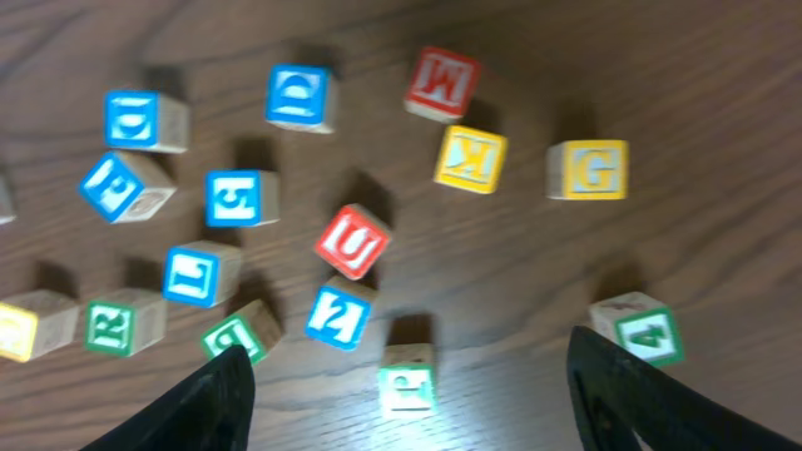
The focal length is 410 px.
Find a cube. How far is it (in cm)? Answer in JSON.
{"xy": [633, 318], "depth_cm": 21.1}
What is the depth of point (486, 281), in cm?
24.6
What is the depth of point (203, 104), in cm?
25.2
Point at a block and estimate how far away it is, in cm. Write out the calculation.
Pixel: (589, 163)
Edge pixels: (587, 140), (587, 199)
Apparent size = 199 - 140 = 59 px
Physical size ~ 3.0 cm
Distance = focal length * physical size / apparent size = 410 * 3.0 / 59 = 20.8 cm
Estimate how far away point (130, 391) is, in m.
0.270
